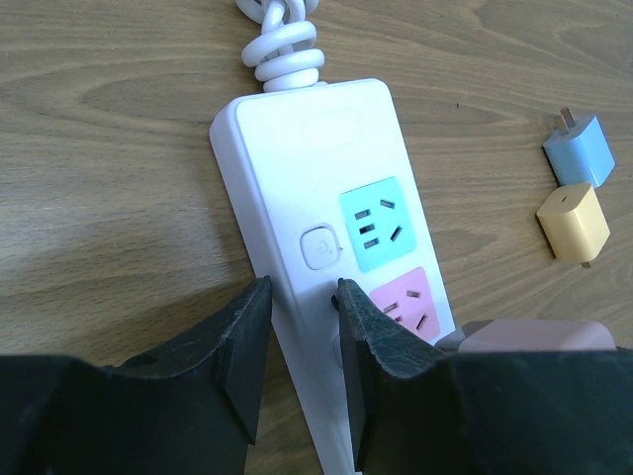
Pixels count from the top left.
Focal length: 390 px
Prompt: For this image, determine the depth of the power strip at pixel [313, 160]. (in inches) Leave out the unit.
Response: 5.8

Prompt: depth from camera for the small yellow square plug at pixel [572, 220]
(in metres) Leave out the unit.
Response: 0.258

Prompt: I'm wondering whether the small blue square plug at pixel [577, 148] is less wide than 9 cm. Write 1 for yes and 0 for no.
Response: 1

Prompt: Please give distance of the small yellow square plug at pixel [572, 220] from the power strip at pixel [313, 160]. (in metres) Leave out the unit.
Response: 0.205

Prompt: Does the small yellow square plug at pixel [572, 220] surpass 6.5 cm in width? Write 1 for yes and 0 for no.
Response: 0

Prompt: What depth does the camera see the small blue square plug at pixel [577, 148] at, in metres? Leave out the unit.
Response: 0.269

